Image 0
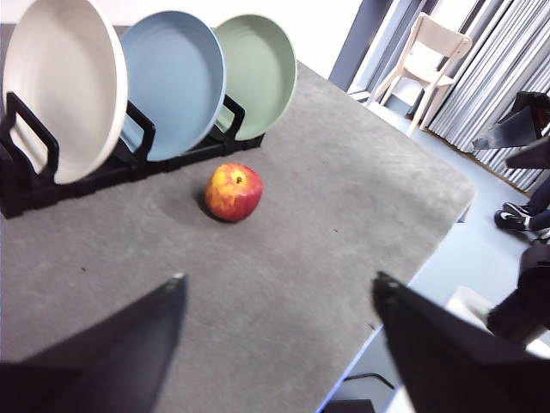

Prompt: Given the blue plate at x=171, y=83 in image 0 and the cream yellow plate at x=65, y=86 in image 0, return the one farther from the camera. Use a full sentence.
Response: Of the blue plate at x=171, y=83 in image 0 and the cream yellow plate at x=65, y=86 in image 0, the camera is farther from the blue plate.

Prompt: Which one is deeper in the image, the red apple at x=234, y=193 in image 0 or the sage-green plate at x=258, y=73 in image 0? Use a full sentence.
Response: Of the sage-green plate at x=258, y=73 in image 0 and the red apple at x=234, y=193 in image 0, the camera is farther from the sage-green plate.

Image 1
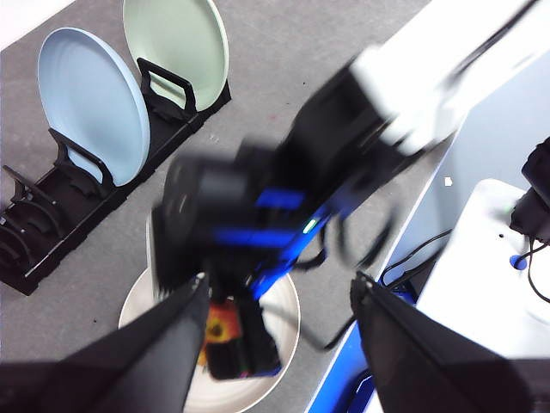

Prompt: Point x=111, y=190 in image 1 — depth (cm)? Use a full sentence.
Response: The depth of point x=111, y=190 in image 1 is 53cm.

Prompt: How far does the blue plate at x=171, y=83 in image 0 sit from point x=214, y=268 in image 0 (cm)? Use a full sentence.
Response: The blue plate at x=171, y=83 in image 0 lies at a distance from point x=214, y=268 in image 0 of about 26cm.

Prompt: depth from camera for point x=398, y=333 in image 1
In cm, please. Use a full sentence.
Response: Measured from the camera, point x=398, y=333 in image 1 is 9cm away.

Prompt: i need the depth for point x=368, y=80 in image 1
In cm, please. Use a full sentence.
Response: In camera coordinates, point x=368, y=80 in image 1 has a depth of 19cm.

